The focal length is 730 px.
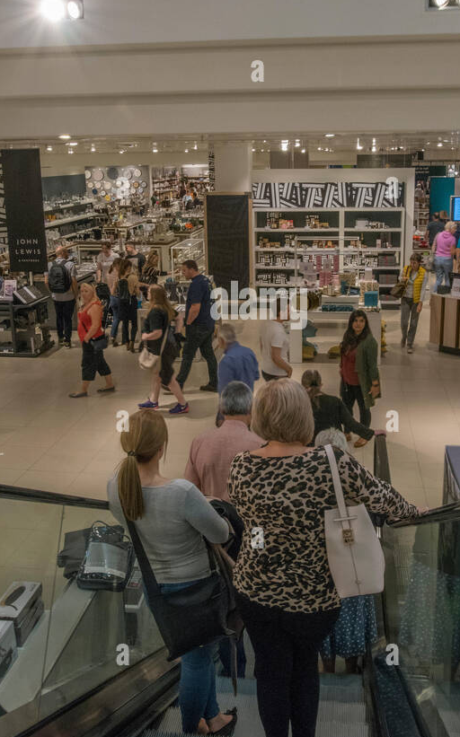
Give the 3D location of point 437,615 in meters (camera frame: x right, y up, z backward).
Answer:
(0.88, -1.05, -3.11)

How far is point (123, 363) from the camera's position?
11.8 m

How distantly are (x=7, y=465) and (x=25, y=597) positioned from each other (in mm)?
4374

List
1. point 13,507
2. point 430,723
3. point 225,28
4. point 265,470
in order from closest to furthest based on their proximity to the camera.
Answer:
1. point 265,470
2. point 430,723
3. point 13,507
4. point 225,28

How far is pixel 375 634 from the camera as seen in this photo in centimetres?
393

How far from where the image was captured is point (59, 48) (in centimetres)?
539

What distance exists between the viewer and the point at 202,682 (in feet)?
9.74

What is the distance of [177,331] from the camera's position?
33.1 feet

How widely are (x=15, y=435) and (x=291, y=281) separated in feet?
26.7

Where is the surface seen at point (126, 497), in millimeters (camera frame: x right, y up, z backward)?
(-364, -453, -2607)

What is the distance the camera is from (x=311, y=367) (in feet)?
37.1

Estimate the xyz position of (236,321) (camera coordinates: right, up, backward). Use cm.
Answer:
(14, 96, -1479)

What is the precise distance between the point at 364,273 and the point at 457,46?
31.9 ft

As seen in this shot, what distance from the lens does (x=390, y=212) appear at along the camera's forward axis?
1502 centimetres

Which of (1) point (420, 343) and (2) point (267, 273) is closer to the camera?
(1) point (420, 343)

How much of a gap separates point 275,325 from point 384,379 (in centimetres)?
363

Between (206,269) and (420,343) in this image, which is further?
(206,269)

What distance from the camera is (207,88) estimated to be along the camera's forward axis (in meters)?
5.41

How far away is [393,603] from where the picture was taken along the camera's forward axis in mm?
3983

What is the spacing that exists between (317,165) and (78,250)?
33.3 feet

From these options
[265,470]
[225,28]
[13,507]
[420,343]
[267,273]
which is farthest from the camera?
[267,273]

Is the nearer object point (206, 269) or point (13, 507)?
point (13, 507)

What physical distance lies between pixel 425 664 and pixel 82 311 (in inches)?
286
